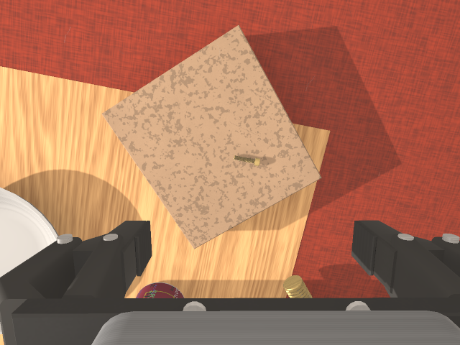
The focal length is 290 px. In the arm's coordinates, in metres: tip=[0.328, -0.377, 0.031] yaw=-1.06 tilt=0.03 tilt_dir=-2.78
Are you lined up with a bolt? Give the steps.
Bolt: at (248, 160)
Spot straight below the gripper: (241, 173)
Error right in the picture ≈ 0.005 m
Error up in the picture ≈ 0.012 m
Picture right, in the arm's axes = (cos(yaw), sin(yaw)) = (cos(-1.06), sin(-1.06)) = (0.489, -0.872)
Picture up, in the arm's axes = (-sin(yaw), cos(yaw)) = (0.872, 0.489)
Move = error right × picture right + error up × picture up = 0.005 × (0.489, -0.872) + 0.012 × (0.872, 0.489) = (0.013, 0.002) m
Target = tip + move = (0.328, -0.377) + (0.013, 0.002) = (0.341, -0.375) m
Distance to move = √(0.013² + 0.002²) = 0.013 m
Lined up (within 0.02 m)? 0.013 < 0.02, so yes
